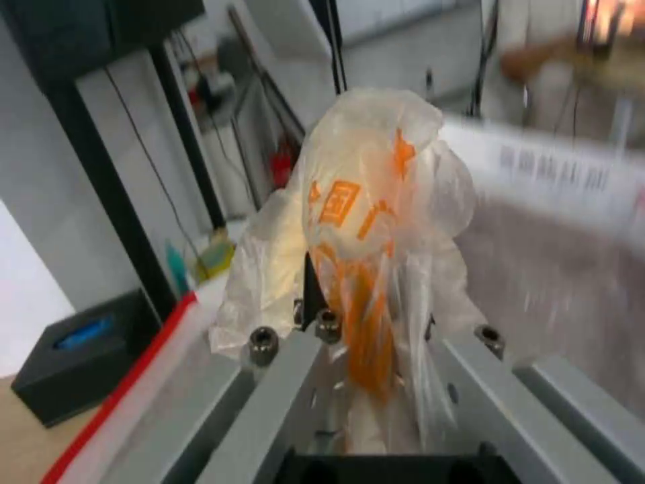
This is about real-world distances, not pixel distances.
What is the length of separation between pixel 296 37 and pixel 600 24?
3.652 feet

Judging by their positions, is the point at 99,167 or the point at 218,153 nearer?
the point at 99,167

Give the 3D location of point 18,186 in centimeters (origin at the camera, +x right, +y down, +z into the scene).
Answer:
(-59.0, -7.9, 62.3)

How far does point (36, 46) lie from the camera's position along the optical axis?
58.4 cm

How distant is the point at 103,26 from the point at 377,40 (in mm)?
2183

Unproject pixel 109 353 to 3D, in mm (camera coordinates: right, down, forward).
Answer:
(-387, 150, 580)

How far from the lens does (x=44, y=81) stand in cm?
60.1

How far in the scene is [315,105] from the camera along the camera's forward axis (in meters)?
2.805

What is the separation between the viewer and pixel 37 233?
649 millimetres

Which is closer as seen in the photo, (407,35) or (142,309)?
(142,309)

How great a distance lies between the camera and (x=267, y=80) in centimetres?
254.2

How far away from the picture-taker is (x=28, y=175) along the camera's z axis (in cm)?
64.5

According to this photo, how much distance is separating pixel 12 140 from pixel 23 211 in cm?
10.2

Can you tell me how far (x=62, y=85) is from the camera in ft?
2.041

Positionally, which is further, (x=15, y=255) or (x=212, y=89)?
(x=212, y=89)

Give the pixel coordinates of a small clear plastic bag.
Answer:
(376, 222)

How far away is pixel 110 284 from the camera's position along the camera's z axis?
32.21 inches

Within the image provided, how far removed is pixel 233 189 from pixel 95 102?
993mm
